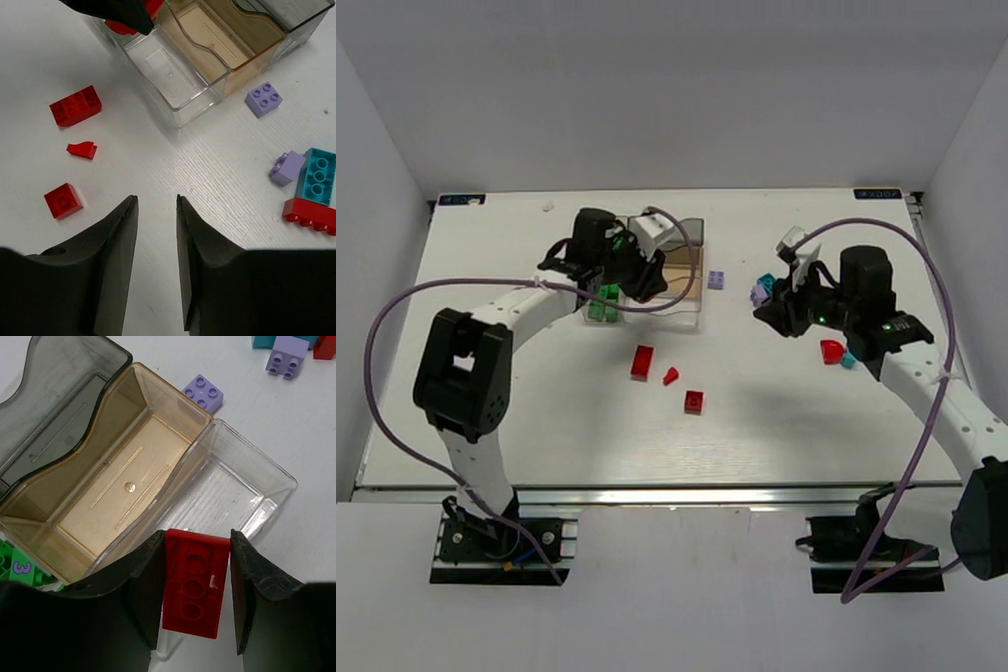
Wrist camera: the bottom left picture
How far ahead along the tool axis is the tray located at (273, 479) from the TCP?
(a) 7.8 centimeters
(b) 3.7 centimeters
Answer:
a
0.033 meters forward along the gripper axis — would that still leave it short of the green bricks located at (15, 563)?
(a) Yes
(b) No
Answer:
b
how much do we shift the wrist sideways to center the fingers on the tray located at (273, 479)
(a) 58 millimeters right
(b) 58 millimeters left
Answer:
a
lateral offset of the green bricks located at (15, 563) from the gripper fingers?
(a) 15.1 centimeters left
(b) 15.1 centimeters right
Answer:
a
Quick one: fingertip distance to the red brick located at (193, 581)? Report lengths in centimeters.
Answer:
2.4 centimeters
